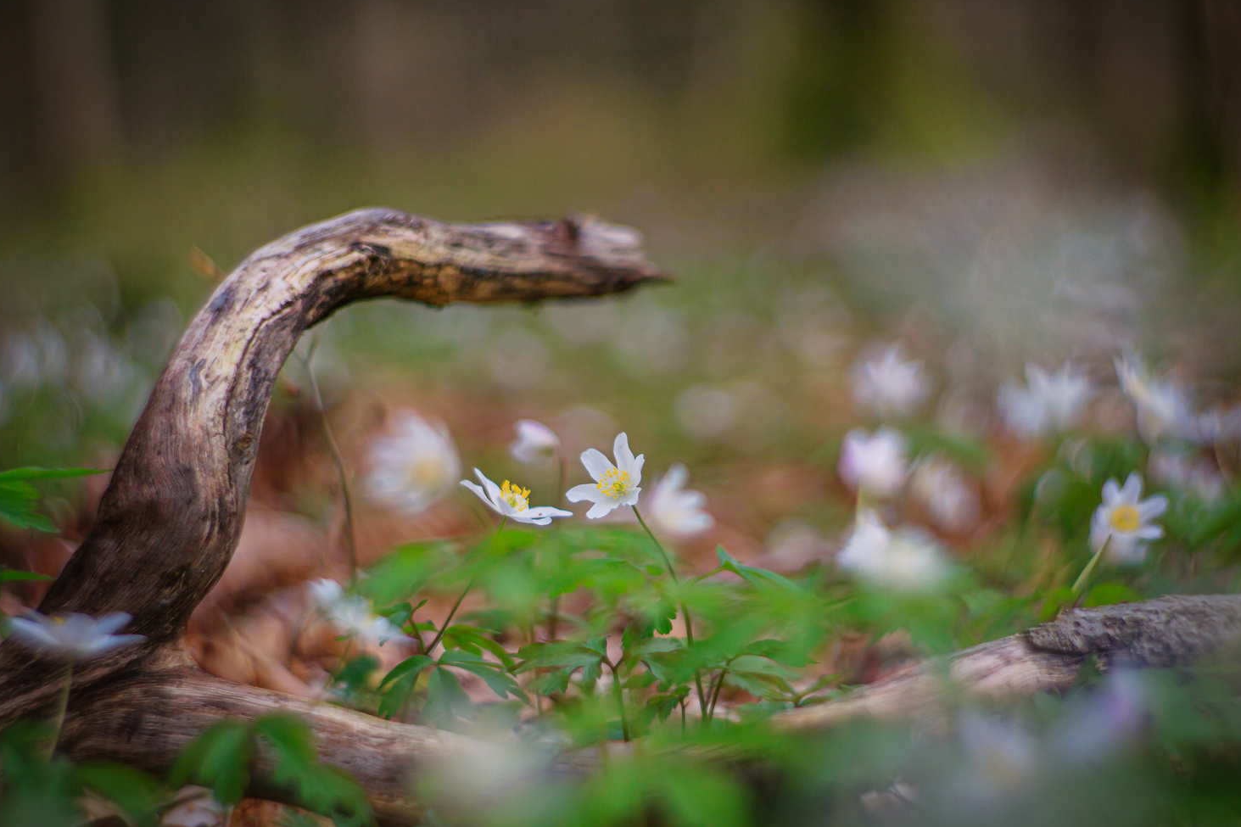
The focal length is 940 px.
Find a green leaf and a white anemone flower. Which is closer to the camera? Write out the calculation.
Green leaf: at (12, 494), depth ≈ 24.7 cm
White anemone flower: at (72, 633), depth ≈ 22.2 cm
Comparison: 22.2 < 24.7
Closer: white anemone flower
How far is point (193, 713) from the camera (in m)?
0.242
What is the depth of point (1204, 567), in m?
0.320
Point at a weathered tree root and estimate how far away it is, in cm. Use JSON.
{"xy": [214, 469], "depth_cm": 25.5}
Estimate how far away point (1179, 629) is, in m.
0.254
